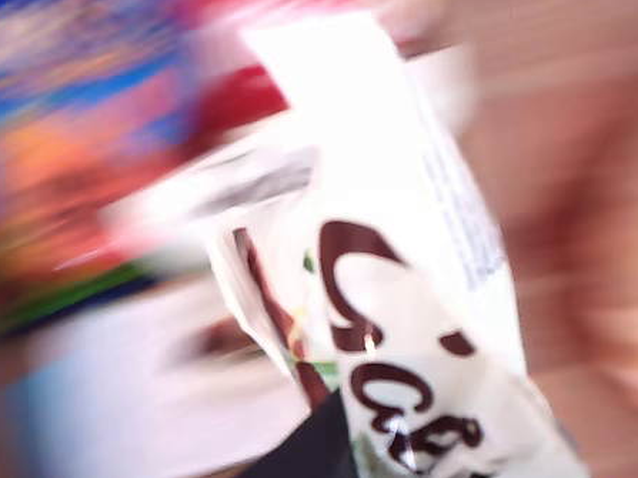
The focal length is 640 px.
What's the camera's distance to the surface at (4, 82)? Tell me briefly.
30.6 cm or so.
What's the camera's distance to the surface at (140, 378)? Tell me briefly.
29.8 cm or so.
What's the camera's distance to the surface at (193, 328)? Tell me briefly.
30.3 cm or so.
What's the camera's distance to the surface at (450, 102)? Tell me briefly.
33.3 cm or so.
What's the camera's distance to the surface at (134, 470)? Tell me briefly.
29.2 cm or so.
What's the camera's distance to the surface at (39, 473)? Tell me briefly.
28.9 cm or so.
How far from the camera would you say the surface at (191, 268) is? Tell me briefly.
30.6 cm, roughly.
